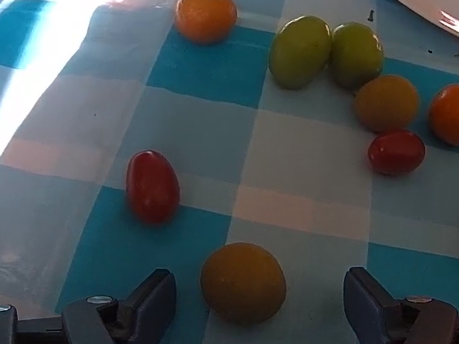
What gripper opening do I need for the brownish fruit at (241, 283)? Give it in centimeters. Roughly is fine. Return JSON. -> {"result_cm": 3}
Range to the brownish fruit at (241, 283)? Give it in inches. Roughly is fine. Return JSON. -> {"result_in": 6}
